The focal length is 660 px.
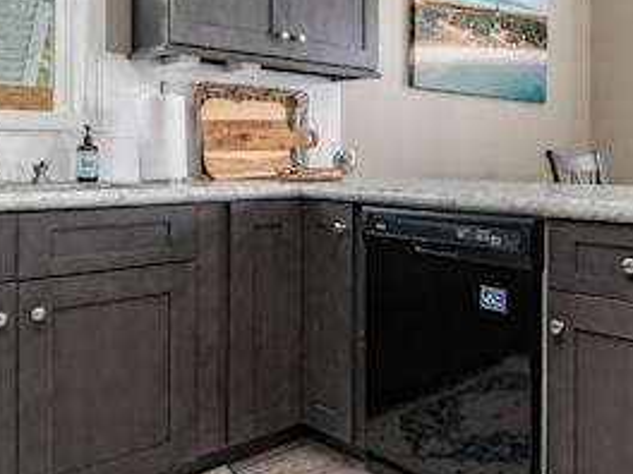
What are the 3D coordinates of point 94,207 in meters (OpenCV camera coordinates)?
(-0.58, -0.10, 1.98)

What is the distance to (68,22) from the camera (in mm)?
2526

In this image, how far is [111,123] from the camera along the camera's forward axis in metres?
2.60

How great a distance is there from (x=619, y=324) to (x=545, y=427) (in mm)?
342

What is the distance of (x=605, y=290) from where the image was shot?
1390mm

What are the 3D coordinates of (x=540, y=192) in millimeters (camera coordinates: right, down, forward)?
(609, -118, 1711)

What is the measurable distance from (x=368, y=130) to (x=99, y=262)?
169 centimetres

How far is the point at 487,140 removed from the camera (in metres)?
3.89

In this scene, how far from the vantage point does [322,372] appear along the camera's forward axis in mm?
2344

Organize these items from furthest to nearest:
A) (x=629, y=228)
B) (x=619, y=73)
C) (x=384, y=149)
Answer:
(x=619, y=73)
(x=384, y=149)
(x=629, y=228)

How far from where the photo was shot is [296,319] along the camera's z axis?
7.87ft

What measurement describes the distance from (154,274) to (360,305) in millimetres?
613

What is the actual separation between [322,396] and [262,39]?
4.31ft

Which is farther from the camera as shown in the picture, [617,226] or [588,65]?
[588,65]

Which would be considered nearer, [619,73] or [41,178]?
[41,178]

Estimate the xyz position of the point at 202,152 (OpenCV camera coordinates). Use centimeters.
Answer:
(-42, -35, 272)

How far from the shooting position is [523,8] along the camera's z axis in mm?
3947

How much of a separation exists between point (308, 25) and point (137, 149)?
797 millimetres

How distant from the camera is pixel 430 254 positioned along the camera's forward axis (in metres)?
1.80

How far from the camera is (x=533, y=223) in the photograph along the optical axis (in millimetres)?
1505

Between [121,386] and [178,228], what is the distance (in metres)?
0.46

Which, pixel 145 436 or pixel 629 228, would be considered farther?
pixel 145 436

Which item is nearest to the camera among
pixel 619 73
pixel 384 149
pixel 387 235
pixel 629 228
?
pixel 629 228
